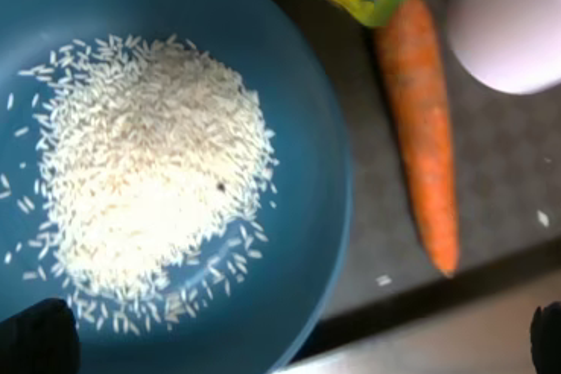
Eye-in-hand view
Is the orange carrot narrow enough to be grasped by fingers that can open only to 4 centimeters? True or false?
true
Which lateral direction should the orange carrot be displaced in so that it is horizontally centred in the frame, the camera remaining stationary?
left
